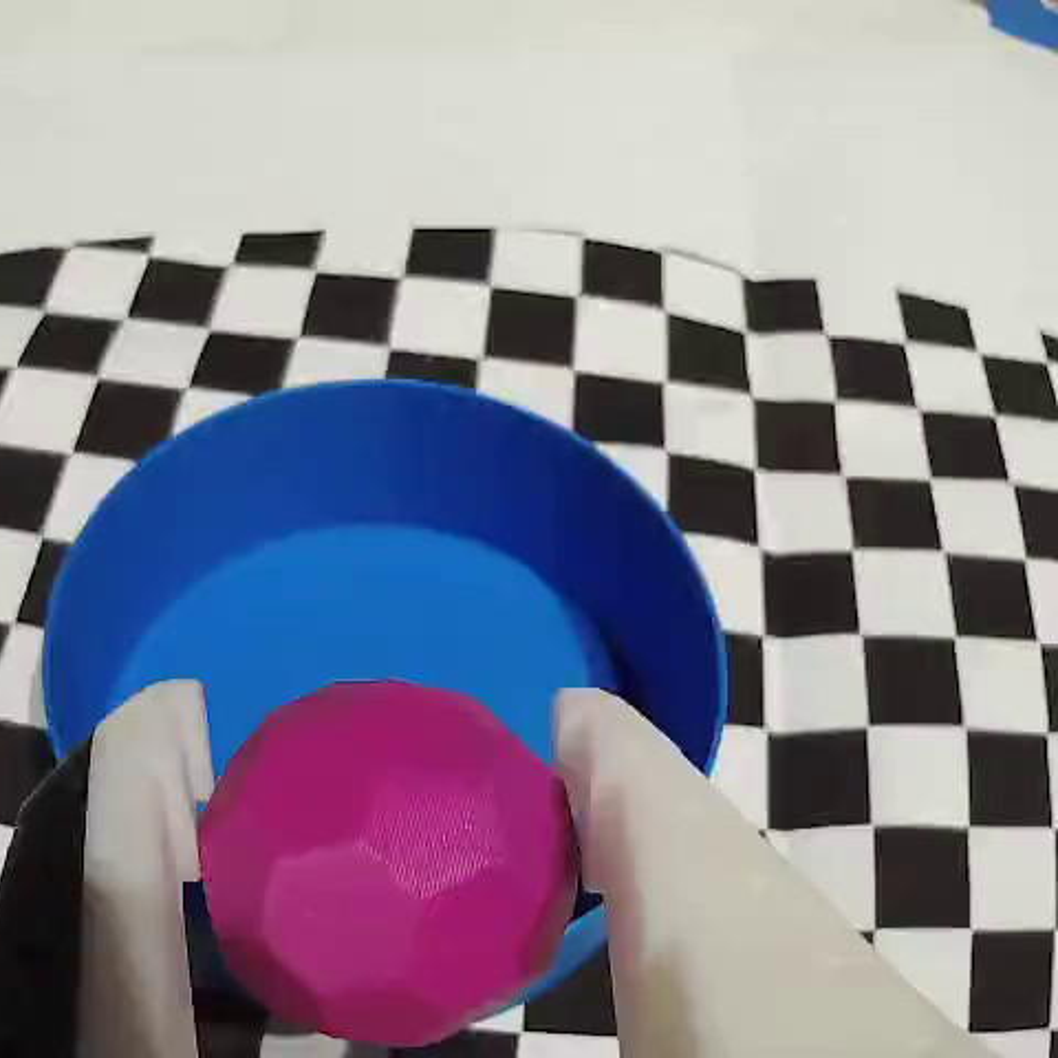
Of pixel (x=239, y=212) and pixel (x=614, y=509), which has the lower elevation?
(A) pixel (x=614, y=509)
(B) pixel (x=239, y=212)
B
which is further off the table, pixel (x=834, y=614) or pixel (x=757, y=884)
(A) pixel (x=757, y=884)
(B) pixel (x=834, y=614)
A
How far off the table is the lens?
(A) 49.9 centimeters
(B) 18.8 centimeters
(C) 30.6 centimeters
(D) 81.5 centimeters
B
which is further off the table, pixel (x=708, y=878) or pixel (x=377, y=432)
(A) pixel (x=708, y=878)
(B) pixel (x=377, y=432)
A
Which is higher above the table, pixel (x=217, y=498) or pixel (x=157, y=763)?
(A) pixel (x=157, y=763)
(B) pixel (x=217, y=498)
A
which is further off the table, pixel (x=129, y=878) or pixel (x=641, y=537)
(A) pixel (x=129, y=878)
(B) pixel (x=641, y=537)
A
